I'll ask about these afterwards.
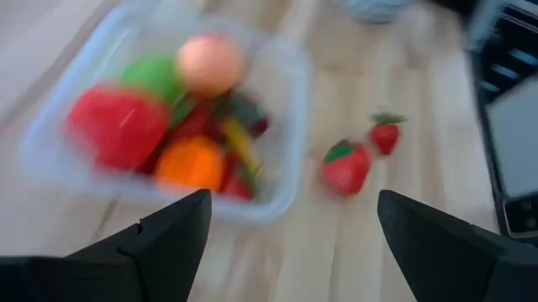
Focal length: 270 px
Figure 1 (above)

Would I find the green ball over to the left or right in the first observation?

left

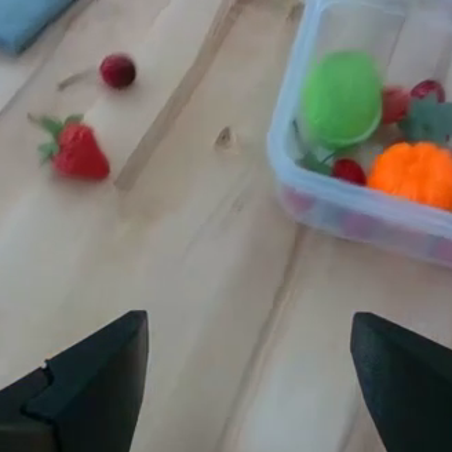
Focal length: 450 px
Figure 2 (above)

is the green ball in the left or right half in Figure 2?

right

